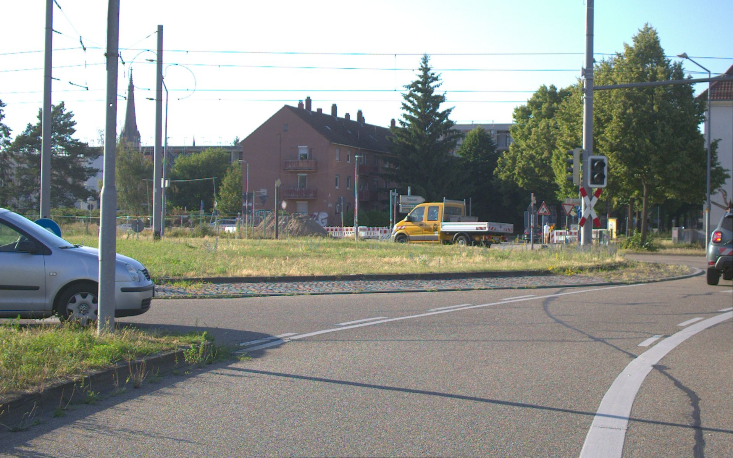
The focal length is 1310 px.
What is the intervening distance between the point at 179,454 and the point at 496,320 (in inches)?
415

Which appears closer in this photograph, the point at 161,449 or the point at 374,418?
the point at 161,449

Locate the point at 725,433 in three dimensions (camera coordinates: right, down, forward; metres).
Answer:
(2.66, 1.53, 9.62)

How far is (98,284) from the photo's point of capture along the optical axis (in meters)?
14.8

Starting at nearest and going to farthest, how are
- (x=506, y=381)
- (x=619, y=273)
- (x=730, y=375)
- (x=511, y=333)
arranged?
1. (x=506, y=381)
2. (x=730, y=375)
3. (x=511, y=333)
4. (x=619, y=273)

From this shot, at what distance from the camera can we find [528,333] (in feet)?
53.9

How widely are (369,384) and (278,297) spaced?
30.7 feet

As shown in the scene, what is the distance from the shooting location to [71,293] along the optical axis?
587 inches

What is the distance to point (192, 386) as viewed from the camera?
10.7 m

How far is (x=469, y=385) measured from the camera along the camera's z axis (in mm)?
11517

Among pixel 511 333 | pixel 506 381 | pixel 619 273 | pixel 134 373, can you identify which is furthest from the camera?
pixel 619 273

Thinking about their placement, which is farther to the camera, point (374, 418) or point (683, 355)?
point (683, 355)

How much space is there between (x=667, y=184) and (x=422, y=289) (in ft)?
161

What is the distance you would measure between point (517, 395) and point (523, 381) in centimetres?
90

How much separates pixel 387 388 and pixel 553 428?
2013 millimetres

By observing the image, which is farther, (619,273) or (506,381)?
(619,273)

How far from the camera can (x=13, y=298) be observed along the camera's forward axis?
48.3ft

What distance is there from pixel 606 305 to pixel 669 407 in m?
10.8

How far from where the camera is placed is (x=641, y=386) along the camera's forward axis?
39.3 feet

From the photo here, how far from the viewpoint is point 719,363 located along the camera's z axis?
13.9m

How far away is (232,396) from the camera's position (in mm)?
10338

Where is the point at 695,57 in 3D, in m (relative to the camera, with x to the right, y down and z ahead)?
(16.83, -8.41, 66.34)

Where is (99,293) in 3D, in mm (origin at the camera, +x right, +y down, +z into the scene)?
(-3007, 778, 14863)
